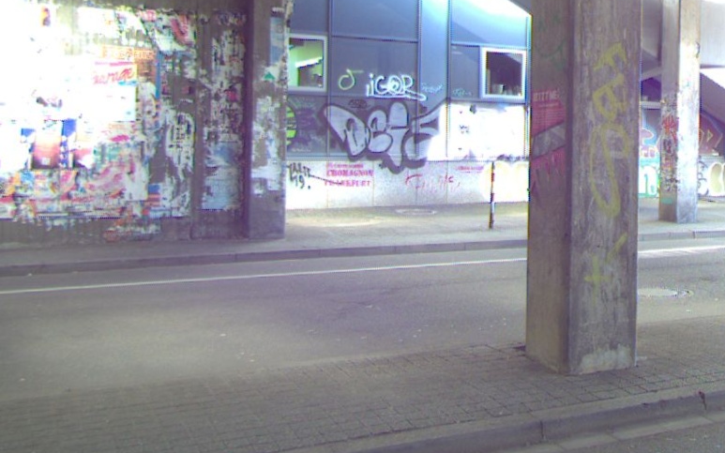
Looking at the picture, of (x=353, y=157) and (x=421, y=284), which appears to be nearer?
(x=421, y=284)

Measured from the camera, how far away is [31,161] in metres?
12.2

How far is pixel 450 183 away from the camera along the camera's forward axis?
58.5 ft

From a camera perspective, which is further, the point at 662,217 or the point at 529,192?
the point at 662,217

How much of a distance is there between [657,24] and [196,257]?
870 cm

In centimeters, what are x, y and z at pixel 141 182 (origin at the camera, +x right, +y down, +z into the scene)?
(-271, -57, 1265)

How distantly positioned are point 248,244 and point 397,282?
3174 millimetres

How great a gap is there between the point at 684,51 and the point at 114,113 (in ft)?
29.4

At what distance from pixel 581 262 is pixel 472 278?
430 centimetres

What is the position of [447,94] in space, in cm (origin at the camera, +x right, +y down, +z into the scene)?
(162, -241, 1759)

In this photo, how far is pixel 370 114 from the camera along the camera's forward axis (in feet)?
56.3

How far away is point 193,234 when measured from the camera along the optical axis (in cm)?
1285

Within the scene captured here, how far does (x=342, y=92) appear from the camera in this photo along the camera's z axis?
55.6ft

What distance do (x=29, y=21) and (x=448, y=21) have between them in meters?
7.86

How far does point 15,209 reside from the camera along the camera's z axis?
40.0 ft

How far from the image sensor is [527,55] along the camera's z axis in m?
5.40

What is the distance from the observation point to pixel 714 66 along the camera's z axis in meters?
17.4

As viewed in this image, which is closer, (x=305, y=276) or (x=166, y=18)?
(x=305, y=276)

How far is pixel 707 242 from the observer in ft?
39.8

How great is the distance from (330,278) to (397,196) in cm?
795

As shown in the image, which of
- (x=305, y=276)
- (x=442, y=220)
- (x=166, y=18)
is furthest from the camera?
(x=442, y=220)

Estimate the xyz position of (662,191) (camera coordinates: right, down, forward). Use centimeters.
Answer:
(515, -53, 1538)

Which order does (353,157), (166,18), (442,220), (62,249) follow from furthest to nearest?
1. (353,157)
2. (442,220)
3. (166,18)
4. (62,249)
